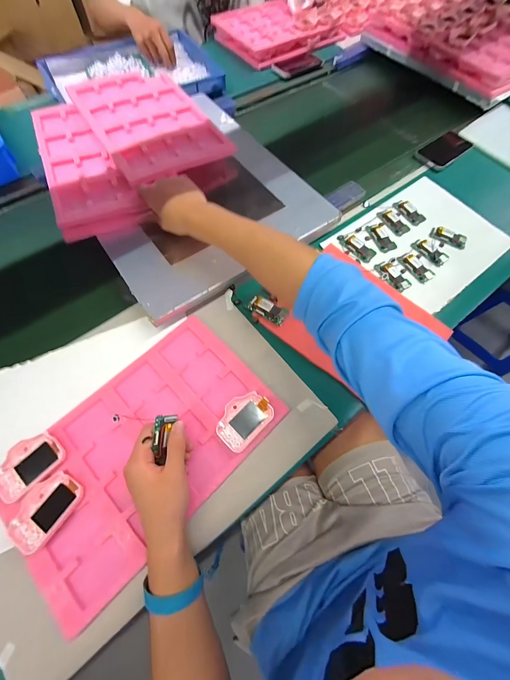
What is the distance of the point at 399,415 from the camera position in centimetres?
26.8

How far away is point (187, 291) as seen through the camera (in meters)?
0.481

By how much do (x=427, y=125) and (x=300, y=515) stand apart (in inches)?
40.72

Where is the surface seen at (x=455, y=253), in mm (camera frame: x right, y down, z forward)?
(409, -176, 575)

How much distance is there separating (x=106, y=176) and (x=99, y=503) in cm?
55.8

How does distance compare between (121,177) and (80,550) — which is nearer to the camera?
(80,550)

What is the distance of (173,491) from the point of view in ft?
1.096

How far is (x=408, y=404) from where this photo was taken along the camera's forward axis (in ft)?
0.841

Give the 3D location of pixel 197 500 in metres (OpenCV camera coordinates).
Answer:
(-0.078, 0.221, 0.388)

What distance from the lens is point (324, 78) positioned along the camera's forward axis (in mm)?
867

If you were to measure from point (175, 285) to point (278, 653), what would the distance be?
582 millimetres

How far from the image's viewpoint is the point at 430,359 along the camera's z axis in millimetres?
255

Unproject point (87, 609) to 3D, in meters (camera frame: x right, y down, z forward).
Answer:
(-0.199, 0.320, 0.334)

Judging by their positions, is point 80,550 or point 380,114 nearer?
point 80,550

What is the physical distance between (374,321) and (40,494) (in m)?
0.474

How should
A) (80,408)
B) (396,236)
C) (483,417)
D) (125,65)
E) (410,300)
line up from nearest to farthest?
(483,417), (80,408), (410,300), (396,236), (125,65)

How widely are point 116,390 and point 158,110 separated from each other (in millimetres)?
620

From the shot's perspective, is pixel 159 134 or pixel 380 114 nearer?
pixel 159 134

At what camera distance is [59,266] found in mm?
514

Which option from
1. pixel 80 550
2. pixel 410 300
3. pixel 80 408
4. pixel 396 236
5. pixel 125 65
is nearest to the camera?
pixel 80 550

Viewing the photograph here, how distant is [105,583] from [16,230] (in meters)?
0.683

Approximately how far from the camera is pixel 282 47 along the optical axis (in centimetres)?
84.9

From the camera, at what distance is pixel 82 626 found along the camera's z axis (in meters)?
0.327
